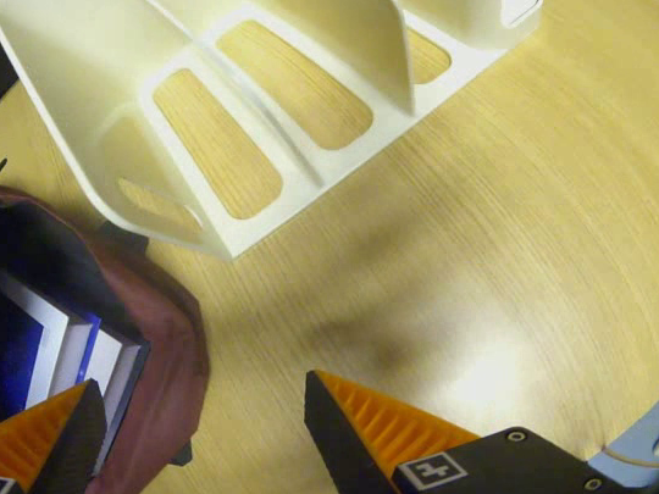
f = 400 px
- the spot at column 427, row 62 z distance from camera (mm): 261
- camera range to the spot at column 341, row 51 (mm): 258
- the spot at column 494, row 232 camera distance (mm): 239
